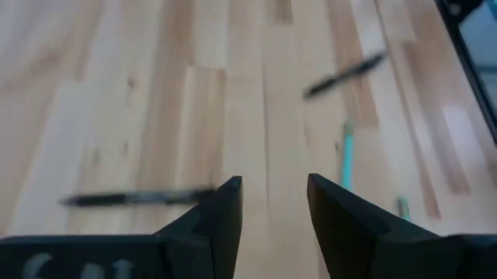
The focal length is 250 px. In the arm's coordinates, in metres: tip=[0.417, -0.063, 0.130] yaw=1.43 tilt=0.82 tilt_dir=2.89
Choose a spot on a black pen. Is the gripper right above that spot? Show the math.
Black pen: pixel (133, 198)
Spot straight below the gripper: (245, 228)
Gap right in the picture ≈ -0.102 m
Gap up in the picture ≈ 0.023 m
Picture right, in the arm's axes = (cos(yaw), sin(yaw)) = (cos(1.43), sin(1.43)) = (0.140, 0.990)
Picture up, in the arm's axes = (-sin(yaw), cos(yaw)) = (-0.990, 0.140)
Move = gap right · picture right + gap up · picture up = -0.102 · (0.140, 0.990) + 0.023 · (-0.990, 0.140) = (-0.037, -0.098) m
Target = tip + move = (0.417, -0.063) + (-0.037, -0.098) = (0.380, -0.161) m
Distance to move = √((-0.037)² + (-0.098)²) = 0.105 m
Lined up (within 0.02 m)? 0.105 ≥ 0.02, so no
